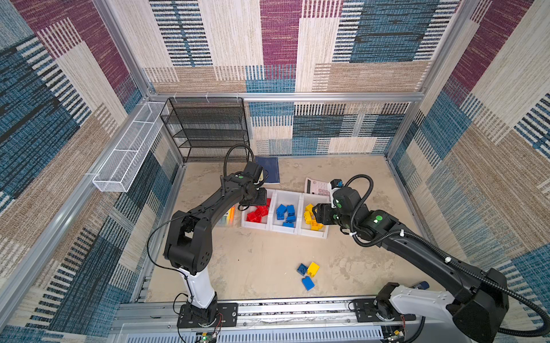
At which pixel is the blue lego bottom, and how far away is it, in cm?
(307, 282), 82.3 cm
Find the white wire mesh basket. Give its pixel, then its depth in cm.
(117, 171), 71.9 cm
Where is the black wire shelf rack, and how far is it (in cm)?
(205, 129), 111.2 cm
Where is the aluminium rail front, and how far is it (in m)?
(323, 320), 0.741 m
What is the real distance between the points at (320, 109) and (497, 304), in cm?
87.9
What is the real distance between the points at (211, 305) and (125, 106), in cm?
77.7
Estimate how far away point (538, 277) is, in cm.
55.8
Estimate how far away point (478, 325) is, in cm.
41.0
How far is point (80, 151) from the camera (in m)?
0.63
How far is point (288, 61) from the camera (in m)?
0.86
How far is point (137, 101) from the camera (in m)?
0.90
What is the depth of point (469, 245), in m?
0.76
